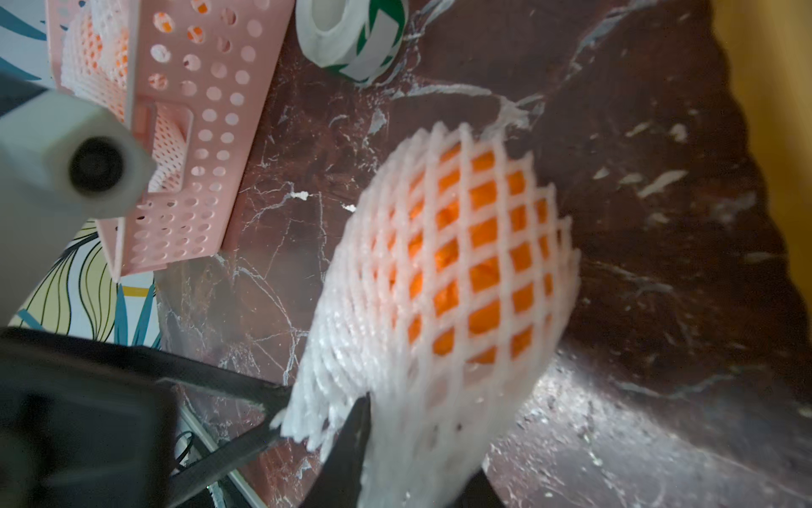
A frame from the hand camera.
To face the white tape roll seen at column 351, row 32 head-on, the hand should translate two centimetres left and eleven centimetres up.
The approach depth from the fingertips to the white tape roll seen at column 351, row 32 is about nine centimetres.
